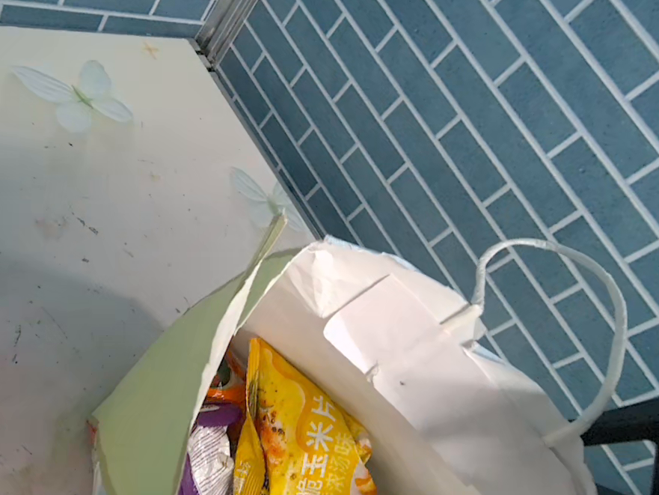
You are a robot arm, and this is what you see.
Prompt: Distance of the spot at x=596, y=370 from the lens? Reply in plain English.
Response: 578mm or so.

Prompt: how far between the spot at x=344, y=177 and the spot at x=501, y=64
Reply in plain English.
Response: 231mm or so.

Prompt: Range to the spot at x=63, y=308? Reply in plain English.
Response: Approximately 386mm.

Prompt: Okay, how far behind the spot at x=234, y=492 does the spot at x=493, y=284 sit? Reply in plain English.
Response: Close to 328mm.

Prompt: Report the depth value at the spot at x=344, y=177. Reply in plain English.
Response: Approximately 688mm.

